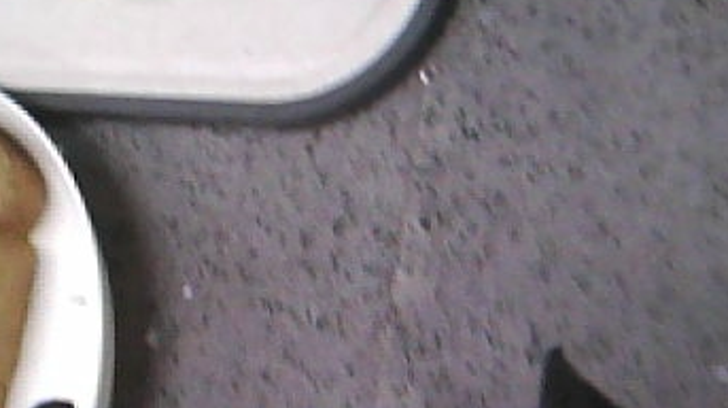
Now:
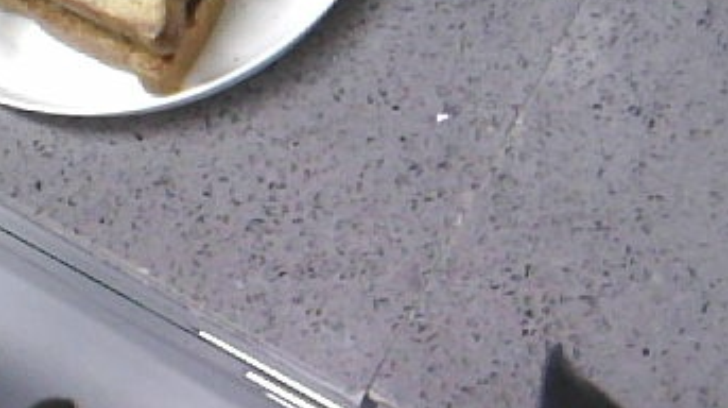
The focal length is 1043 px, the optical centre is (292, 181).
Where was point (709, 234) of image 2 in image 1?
out of view
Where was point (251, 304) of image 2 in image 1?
out of view
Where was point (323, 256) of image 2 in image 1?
out of view
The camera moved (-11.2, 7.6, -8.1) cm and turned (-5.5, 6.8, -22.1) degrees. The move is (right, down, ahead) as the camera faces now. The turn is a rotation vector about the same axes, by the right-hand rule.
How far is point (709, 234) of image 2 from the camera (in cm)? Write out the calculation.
Same point in image 1: out of view, so can't triangulate
Depth by eye ≈ 29.4 cm
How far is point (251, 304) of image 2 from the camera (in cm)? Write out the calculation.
Same point in image 1: out of view, so can't triangulate
Depth by eye ≈ 30.5 cm
